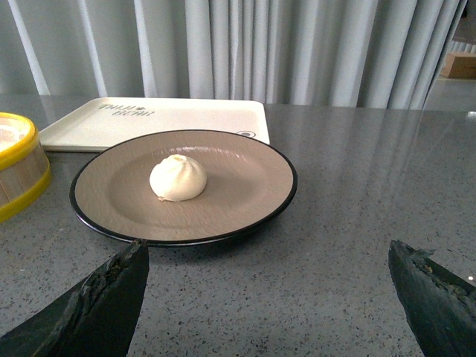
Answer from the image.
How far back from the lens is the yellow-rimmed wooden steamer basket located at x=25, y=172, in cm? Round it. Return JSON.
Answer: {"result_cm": 32}
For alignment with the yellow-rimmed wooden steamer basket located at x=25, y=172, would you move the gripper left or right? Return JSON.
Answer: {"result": "left"}
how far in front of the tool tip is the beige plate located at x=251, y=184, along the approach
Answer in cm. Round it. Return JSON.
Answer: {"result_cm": 20}
